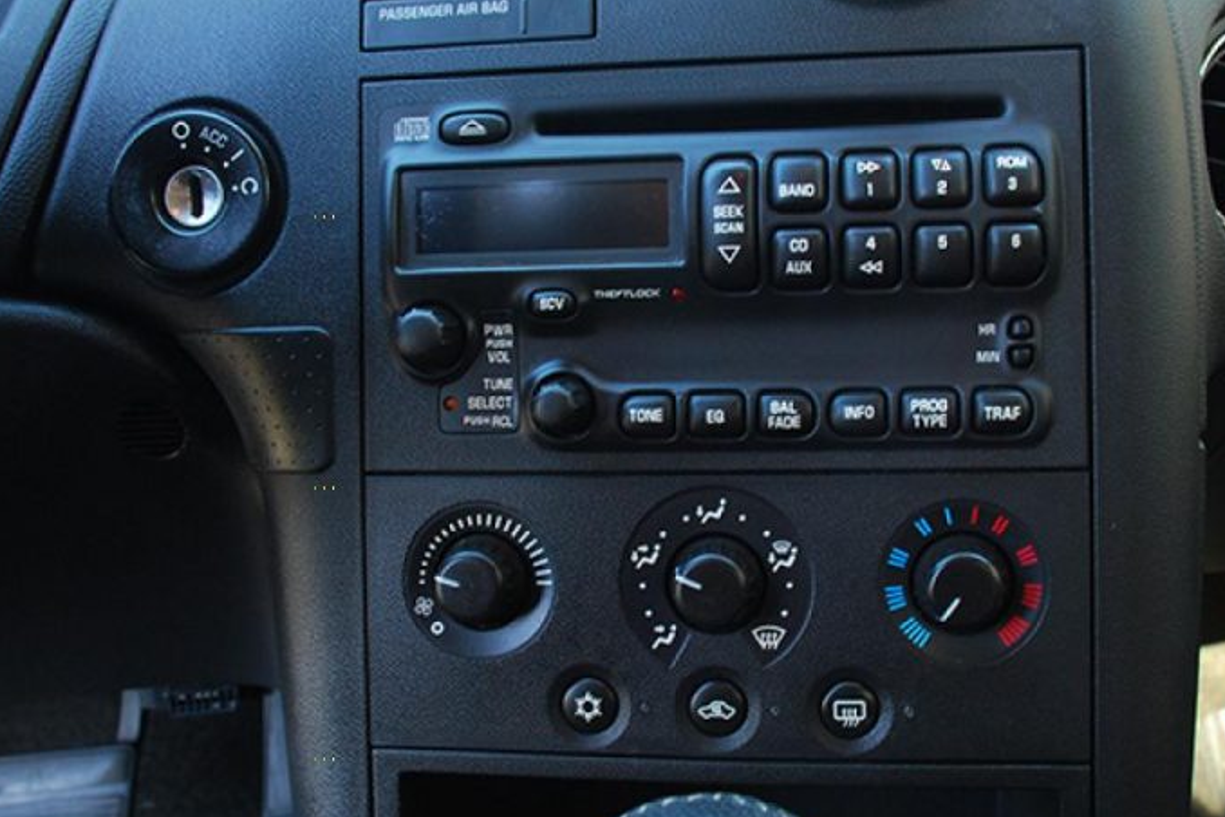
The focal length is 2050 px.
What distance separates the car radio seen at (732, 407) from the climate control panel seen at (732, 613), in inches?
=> Approximately 2.2 inches.
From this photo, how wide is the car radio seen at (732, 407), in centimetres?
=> roughly 19.3 centimetres
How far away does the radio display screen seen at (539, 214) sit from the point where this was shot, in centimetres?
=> Somewhere near 55.7 centimetres.
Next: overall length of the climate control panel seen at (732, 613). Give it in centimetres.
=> About 19.2 centimetres, I think.
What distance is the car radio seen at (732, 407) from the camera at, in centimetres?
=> About 54.7 centimetres.
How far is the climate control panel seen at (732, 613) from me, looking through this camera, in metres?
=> That's 0.549 metres.
